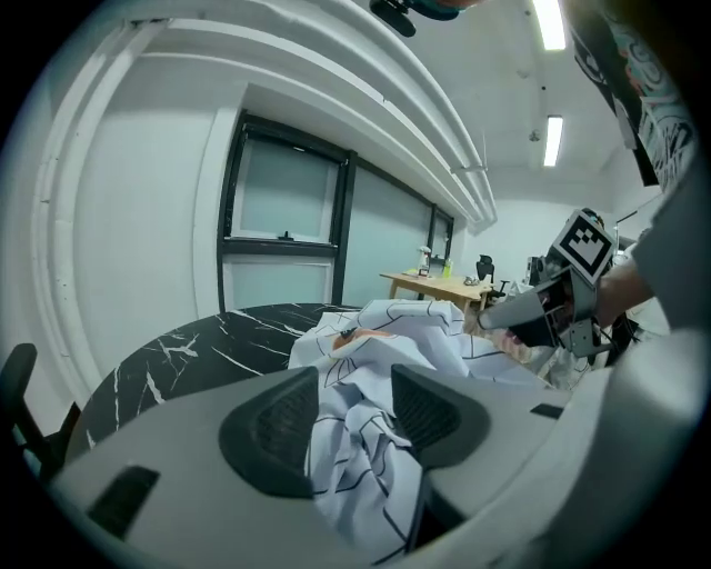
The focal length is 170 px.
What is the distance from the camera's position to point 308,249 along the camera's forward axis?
4.010 ft

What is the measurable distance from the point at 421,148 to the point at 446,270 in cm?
128.1

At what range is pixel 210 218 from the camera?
582 mm

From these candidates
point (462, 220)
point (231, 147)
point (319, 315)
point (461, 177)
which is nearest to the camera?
point (319, 315)

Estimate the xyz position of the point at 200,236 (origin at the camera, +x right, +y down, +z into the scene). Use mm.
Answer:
(-662, -194, 571)

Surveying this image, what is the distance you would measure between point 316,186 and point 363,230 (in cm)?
59.8

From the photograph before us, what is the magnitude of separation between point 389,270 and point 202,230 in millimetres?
1757

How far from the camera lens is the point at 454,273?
9.469 feet

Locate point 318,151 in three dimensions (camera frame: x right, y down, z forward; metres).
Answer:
(-0.254, -0.963, 1.057)

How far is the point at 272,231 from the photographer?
1.086 meters

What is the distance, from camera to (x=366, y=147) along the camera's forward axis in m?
1.134

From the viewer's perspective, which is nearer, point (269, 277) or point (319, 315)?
point (319, 315)

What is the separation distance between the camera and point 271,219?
3.475 ft

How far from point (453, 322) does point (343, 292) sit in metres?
1.347

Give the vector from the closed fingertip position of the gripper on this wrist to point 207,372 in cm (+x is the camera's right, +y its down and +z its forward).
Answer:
(-25.3, 10.2, 9.9)

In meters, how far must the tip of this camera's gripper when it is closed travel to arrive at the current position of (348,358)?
0.063

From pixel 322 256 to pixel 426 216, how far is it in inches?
70.40

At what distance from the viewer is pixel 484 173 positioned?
143.1cm

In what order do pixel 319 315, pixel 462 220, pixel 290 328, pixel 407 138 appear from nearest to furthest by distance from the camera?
pixel 290 328 < pixel 319 315 < pixel 407 138 < pixel 462 220

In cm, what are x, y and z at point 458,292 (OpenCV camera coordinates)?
(66.1, 7.6, 94.5)

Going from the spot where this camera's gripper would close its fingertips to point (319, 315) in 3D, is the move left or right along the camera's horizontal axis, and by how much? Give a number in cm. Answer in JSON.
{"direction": "left", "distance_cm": 11.2}

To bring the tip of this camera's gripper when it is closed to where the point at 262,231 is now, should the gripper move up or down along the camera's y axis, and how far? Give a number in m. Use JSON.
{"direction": "up", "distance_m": 0.388}

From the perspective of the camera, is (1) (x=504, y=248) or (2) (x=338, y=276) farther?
(1) (x=504, y=248)

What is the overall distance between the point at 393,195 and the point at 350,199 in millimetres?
702

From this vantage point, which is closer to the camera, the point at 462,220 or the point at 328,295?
the point at 328,295

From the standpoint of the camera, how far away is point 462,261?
9.362 ft

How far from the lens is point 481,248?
10.356 ft
